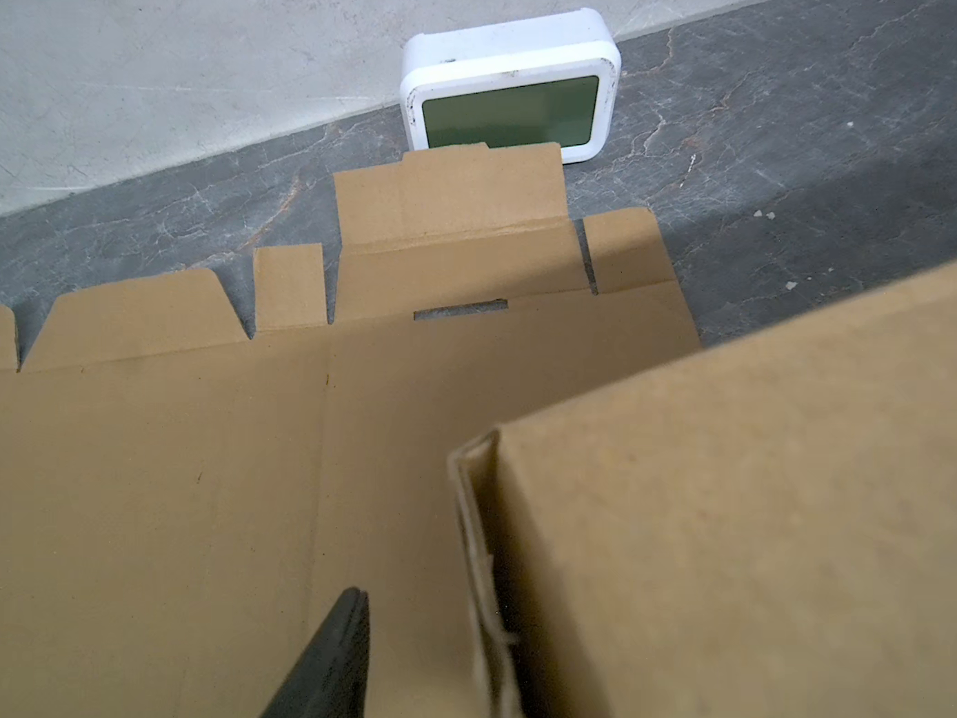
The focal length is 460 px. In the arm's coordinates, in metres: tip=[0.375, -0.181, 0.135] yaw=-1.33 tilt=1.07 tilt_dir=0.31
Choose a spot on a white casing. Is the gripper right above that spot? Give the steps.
White casing: at (552, 48)
Going straight down, the gripper lands at: (487, 656)
Error right in the picture ~ 0.058 m
Error up in the picture ~ 0.280 m
Picture right, in the arm's axes = (cos(yaw), sin(yaw)) = (cos(-1.33), sin(-1.33)) = (0.238, -0.971)
Picture up, in the arm's axes = (-sin(yaw), cos(yaw)) = (0.971, 0.238)
Move = error right * picture right + error up * picture up = 0.058 * (0.238, -0.971) + 0.280 * (0.971, 0.238) = (0.286, 0.010) m
New position = tip + move = (0.375, -0.181) + (0.286, 0.010) = (0.661, -0.171) m
Distance to move = sqrt(0.286**2 + 0.010**2) = 0.286 m
Lined up (within 0.02 m)? 0.286 >= 0.02, so no
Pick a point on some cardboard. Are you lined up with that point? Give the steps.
Cardboard: at (138, 502)
Going straight down, the gripper lands at: (487, 656)
Error right in the picture ~ -0.181 m
Error up in the picture ~ 0.067 m
Picture right, in the arm's axes = (cos(yaw), sin(yaw)) = (cos(-1.33), sin(-1.33)) = (0.238, -0.971)
Picture up, in the arm's axes = (-sin(yaw), cos(yaw)) = (0.971, 0.238)
Move = error right * picture right + error up * picture up = -0.181 * (0.238, -0.971) + 0.067 * (0.971, 0.238) = (0.022, 0.192) m
New position = tip + move = (0.375, -0.181) + (0.022, 0.192) = (0.397, 0.011) m
Distance to move = sqrt(0.022**2 + 0.192**2) = 0.193 m
Lined up (within 0.02 m)? 0.193 >= 0.02, so no
